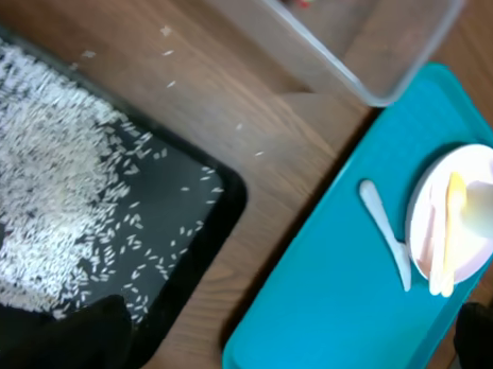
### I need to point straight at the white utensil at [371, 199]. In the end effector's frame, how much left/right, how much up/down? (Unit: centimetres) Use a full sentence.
The in-plane displacement from the gripper axis to the white utensil at [371, 199] amounts to 8.5 cm right and 10.3 cm down.

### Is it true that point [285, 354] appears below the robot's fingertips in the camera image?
Yes.

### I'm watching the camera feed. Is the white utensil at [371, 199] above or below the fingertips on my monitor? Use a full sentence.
In the frame, the white utensil at [371, 199] is above the fingertips.

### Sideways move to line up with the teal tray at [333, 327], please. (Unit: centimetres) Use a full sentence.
The horizontal offset in the image from the tool tip to the teal tray at [333, 327] is 4.7 cm right.

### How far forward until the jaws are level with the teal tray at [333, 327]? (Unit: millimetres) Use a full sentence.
Depth-wise, along the approach, the teal tray at [333, 327] lies in front of the fingers by 225 mm.

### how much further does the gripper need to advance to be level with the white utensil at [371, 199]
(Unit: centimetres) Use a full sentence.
For the fingertips to be even with the white utensil at [371, 199], the arm must advance 26.6 cm.

